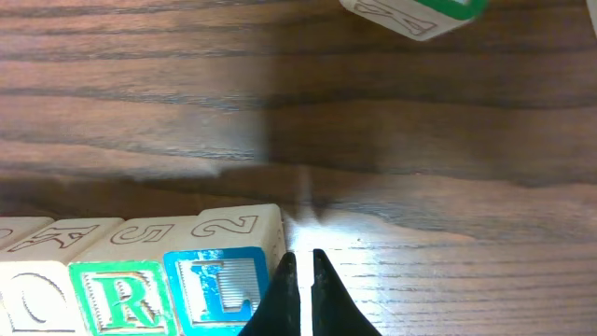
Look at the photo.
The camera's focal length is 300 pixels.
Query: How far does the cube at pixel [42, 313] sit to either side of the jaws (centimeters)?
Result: 8.0 cm to the left
